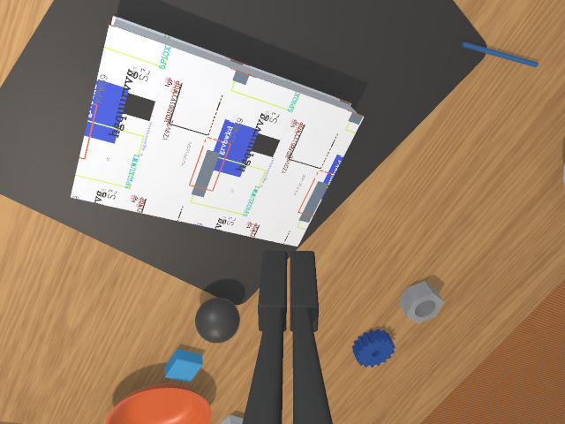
Prompt: From the camera, how far is the gear located at (373, 348)?
Response: In this image, the depth of the gear located at (373, 348) is roughly 53.2 centimetres.

Prompt: Find the real distance, not the image one, between the block located at (184, 366) and the ball located at (217, 320).
Response: The straight-line distance between the block located at (184, 366) and the ball located at (217, 320) is 9.2 centimetres.

Prompt: Which one is closer up, the bowl located at (161, 406) or point (370, 71)?
Response: Comparing the bowl located at (161, 406) with point (370, 71), the nearer to the camera is point (370, 71).

Prompt: Is the separation between point (190, 56) and the camera under 21 centimetres?
Response: no

Prompt: Note to self: check how much farther point (558, 66) is from the camera than the book located at (207, 139).
Response: The distance from the camera to point (558, 66) minus the distance to the book located at (207, 139) comes out to 6.6 centimetres.

